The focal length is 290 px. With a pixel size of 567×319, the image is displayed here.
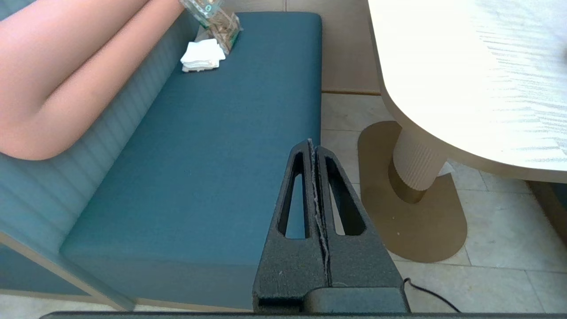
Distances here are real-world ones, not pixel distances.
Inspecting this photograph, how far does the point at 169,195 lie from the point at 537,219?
50.96 inches

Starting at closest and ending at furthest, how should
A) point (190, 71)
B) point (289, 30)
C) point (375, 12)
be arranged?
point (375, 12)
point (190, 71)
point (289, 30)

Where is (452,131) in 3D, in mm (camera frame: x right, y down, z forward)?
(206, -38, 357)

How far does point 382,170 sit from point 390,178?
6.9 cm

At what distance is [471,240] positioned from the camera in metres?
1.031

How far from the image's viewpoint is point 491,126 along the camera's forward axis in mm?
364

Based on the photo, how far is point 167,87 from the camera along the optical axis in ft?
3.079

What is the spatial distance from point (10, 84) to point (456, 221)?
1.266m

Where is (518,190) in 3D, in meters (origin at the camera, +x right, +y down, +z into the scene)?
(0.946, 0.116, 1.165)

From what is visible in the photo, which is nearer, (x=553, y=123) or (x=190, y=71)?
(x=553, y=123)

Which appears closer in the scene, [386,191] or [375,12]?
[375,12]

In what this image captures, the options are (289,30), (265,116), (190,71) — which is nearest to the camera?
(265,116)

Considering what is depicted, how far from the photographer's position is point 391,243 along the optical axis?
101.0cm

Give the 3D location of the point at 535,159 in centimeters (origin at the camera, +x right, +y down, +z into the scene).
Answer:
(28.4, -0.3, 32.6)

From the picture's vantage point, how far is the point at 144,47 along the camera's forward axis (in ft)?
2.482

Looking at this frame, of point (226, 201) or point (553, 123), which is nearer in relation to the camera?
point (553, 123)

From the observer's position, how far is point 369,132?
4.456ft

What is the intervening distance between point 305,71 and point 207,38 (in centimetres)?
40.3

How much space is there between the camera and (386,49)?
0.492 m

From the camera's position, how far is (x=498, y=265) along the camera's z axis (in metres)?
0.973

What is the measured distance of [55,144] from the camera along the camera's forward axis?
0.526 m

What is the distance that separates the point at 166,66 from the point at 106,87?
0.368 metres

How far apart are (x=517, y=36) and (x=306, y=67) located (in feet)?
1.984
